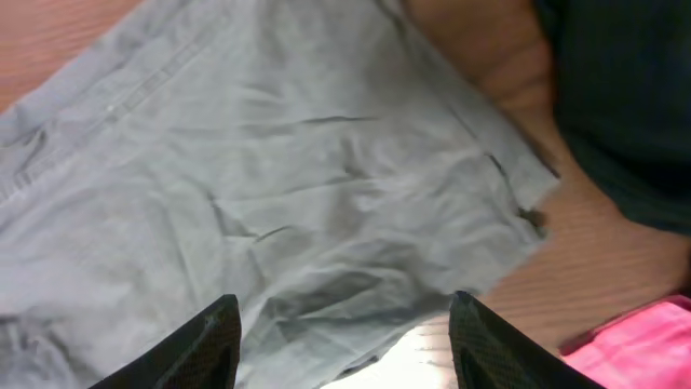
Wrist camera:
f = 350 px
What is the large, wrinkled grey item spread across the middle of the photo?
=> A piece of cloth
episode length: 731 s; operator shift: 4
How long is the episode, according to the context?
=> The episode is 731 s long.
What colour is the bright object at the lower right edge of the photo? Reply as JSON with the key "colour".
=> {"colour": "pink"}
How far does the camera sit from the grey cloth at pixel (270,185)?
=> 10.2 in
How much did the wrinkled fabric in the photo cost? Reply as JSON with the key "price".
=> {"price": "can't tell from the photo"}
